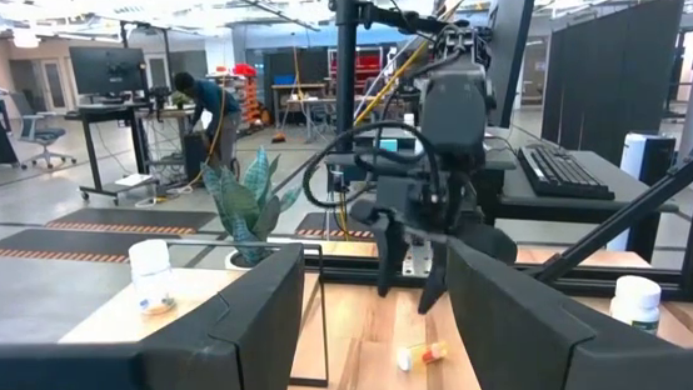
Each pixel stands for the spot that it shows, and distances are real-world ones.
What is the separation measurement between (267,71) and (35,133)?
2903 mm

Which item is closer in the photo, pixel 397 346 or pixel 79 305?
pixel 397 346

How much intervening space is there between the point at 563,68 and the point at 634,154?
2837 millimetres

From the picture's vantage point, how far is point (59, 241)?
3.090m

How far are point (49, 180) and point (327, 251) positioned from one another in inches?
209.42

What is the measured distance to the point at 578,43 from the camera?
12.271 feet

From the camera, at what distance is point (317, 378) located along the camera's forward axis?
1.581ft

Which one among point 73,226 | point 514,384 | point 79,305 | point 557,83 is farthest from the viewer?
point 557,83

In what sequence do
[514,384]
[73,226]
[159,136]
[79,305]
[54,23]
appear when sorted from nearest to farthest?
[514,384]
[79,305]
[73,226]
[159,136]
[54,23]

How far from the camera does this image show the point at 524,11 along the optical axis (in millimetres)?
784

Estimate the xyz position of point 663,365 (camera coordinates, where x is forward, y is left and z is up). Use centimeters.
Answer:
(4.4, -3.4, -1.8)

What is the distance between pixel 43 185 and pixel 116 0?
236.0cm

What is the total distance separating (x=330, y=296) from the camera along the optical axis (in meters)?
0.655

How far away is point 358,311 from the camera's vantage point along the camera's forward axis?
2.014 feet

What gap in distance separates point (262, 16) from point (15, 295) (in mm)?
3926

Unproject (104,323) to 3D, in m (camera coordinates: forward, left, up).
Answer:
(0.354, 0.214, -0.114)

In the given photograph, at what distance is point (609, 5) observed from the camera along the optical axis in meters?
4.404

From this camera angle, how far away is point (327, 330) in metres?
0.573

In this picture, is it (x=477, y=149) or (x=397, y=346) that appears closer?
(x=477, y=149)

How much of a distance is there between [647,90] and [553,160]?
2.691 metres

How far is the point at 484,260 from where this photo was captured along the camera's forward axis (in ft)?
0.306

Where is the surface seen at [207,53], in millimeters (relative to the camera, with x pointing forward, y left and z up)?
(5081, 1773, 1805)

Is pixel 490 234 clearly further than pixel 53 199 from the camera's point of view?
No
